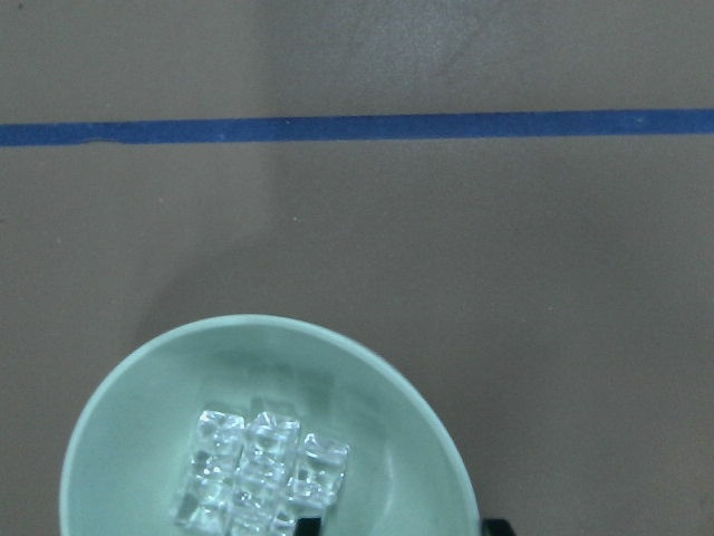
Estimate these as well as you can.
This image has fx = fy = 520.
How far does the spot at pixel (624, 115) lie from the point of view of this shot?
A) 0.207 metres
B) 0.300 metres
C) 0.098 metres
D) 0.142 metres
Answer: A) 0.207 metres
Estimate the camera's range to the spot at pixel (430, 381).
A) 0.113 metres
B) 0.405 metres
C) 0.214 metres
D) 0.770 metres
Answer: C) 0.214 metres
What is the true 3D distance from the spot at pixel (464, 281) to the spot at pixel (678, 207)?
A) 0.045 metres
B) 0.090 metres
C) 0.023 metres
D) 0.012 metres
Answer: B) 0.090 metres
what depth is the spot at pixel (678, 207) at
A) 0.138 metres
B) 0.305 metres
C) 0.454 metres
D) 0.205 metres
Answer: D) 0.205 metres
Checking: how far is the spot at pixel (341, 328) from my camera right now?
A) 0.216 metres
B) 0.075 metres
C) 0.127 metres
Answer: A) 0.216 metres
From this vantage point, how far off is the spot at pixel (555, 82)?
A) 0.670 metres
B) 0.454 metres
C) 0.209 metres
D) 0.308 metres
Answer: C) 0.209 metres
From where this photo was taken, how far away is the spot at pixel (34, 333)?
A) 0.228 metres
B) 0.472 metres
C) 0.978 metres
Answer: A) 0.228 metres
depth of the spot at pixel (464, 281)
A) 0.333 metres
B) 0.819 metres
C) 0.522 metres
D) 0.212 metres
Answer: D) 0.212 metres
